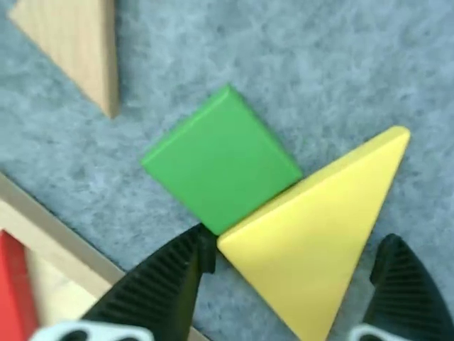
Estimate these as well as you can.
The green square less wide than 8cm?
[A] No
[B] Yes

B

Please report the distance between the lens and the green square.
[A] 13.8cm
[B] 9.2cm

B

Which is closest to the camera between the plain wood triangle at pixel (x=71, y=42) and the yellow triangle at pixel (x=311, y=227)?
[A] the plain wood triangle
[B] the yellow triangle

A

